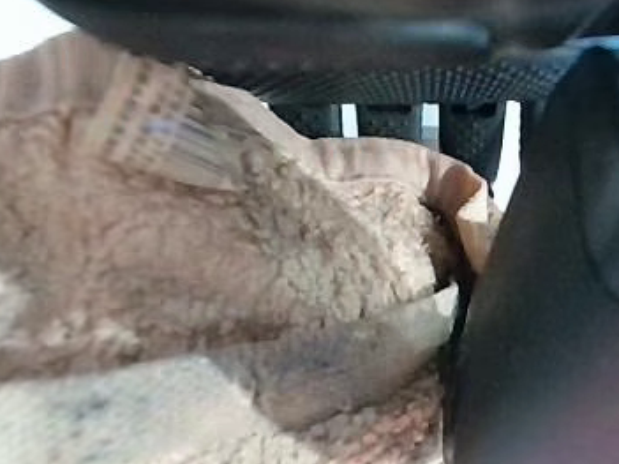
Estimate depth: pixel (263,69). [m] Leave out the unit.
0.071
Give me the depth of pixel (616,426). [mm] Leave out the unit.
60
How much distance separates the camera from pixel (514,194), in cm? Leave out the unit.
6.3
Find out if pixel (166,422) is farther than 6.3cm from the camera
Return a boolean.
True
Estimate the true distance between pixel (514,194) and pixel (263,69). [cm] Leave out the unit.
3.6
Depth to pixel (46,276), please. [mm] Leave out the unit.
97
